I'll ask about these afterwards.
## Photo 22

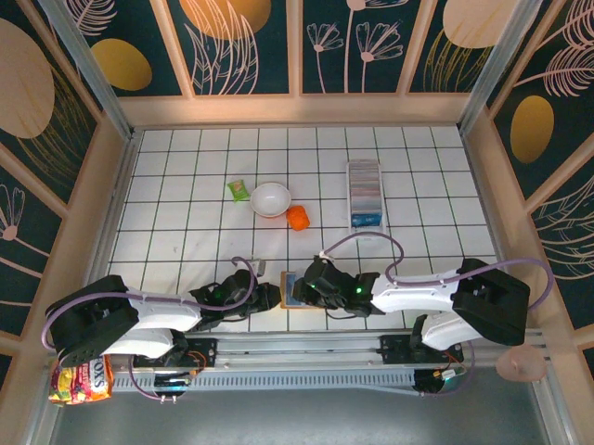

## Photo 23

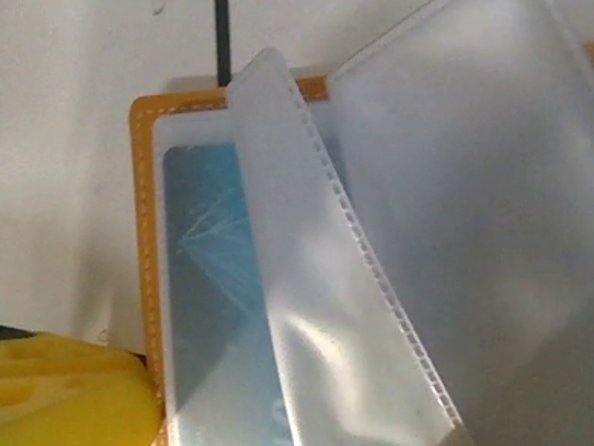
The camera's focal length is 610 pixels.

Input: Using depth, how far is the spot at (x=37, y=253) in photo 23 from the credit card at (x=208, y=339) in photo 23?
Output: 7.8 cm
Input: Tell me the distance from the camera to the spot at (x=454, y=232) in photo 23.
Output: 9.0 cm
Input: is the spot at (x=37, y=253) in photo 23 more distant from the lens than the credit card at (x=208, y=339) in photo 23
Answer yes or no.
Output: Yes
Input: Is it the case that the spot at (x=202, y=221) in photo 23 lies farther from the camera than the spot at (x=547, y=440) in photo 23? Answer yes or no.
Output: Yes
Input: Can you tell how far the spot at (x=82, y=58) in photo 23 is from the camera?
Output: 15.1 cm
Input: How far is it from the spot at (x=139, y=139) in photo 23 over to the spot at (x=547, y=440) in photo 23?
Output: 9.4 cm
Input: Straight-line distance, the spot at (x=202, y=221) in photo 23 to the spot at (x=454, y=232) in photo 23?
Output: 4.8 cm
